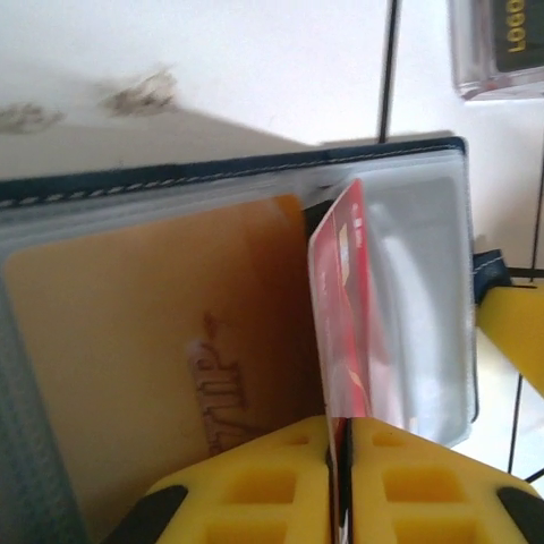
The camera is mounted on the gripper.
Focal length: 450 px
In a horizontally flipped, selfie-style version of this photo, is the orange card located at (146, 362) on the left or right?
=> right
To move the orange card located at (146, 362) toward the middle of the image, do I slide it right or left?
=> right
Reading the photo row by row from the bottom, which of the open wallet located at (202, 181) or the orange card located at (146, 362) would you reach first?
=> the orange card
